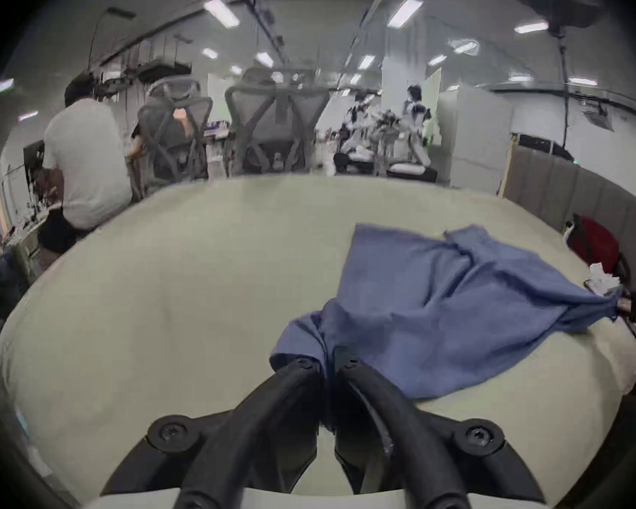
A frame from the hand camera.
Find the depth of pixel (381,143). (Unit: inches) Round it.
130 in.

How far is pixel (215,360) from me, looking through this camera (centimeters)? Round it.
18 cm.

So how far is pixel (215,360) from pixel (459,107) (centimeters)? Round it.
347 cm.

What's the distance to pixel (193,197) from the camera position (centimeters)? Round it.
68 cm.

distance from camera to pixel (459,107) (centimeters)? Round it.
199 cm.

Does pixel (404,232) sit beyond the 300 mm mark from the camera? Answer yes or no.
Yes.

